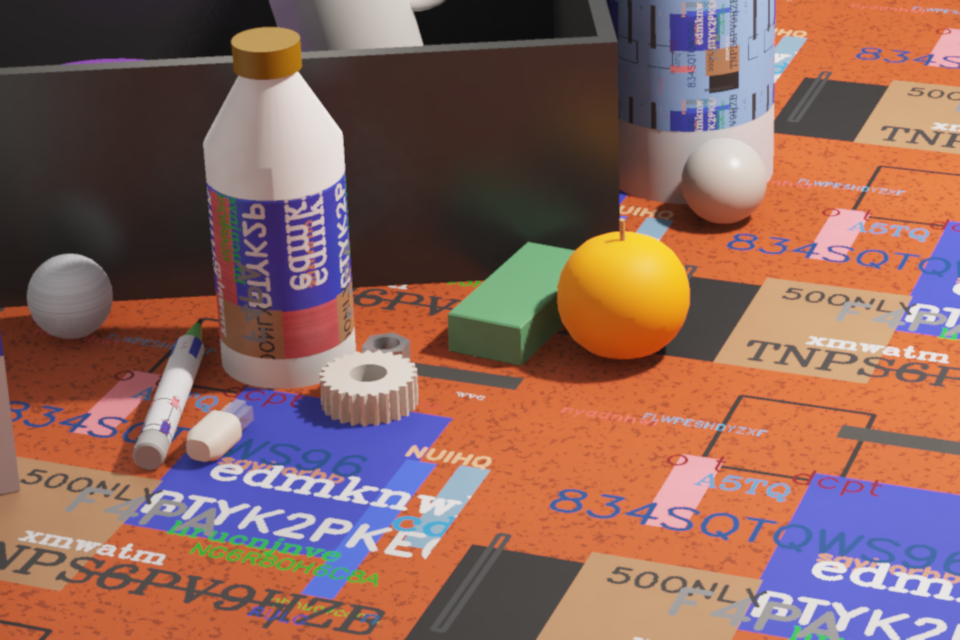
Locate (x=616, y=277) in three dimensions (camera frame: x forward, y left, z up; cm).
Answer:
(124.9, -6.1, 1.9)

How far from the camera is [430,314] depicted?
1.33m

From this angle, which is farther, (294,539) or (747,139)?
(747,139)

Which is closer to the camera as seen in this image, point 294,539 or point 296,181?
point 294,539

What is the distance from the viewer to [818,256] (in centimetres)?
137.1

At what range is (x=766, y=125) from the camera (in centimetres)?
143.6

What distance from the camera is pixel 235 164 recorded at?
4.007 ft

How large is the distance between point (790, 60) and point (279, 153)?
474 millimetres

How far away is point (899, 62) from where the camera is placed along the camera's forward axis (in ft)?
5.23

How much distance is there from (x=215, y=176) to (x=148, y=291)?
0.444ft

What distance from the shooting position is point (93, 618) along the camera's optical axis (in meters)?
1.10

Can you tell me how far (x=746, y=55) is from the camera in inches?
55.28

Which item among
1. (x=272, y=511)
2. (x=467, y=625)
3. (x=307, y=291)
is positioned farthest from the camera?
(x=307, y=291)

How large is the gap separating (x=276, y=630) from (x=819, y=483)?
24.3 centimetres

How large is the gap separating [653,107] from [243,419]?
308 mm

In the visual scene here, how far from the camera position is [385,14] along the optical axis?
4.626 feet

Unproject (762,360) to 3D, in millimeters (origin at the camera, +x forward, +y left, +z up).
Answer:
(1275, -129, -18)
